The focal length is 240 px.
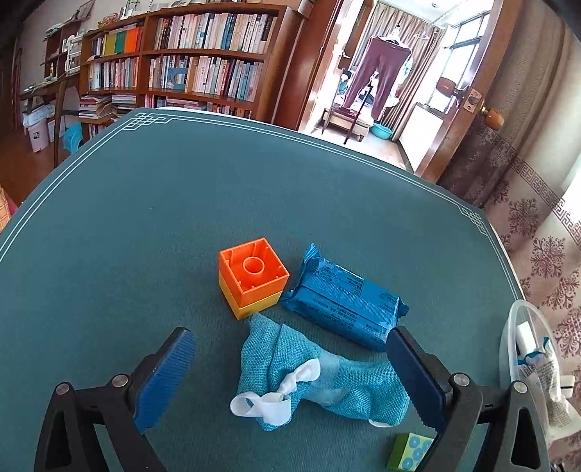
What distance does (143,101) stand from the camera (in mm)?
1099

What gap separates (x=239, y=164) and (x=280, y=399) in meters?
0.258

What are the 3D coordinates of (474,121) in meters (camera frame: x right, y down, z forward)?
(0.659, -0.437, 0.608)

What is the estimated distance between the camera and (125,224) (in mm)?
181

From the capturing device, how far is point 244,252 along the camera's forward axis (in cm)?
14.6

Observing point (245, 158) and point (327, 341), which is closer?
point (327, 341)

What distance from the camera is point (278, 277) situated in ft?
0.448

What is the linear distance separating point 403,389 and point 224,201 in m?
0.216

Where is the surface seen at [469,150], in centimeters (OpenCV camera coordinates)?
(61.6, -31.8, 63.1)

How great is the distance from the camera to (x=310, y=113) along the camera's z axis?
1351 mm

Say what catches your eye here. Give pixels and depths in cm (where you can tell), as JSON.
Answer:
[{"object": "green brick", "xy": [409, 452]}, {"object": "blue wipes packet", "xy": [345, 302], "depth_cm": 16.0}, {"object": "orange-and-yellow block", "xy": [253, 276], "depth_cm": 13.6}]

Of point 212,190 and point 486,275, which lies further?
point 486,275

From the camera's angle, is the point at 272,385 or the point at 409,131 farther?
the point at 409,131

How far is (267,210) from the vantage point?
0.778 ft

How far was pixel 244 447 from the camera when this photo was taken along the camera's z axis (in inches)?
3.78

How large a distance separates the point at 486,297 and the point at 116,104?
195.4 cm

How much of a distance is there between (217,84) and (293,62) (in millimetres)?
394

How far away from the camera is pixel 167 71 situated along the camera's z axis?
3.204 feet
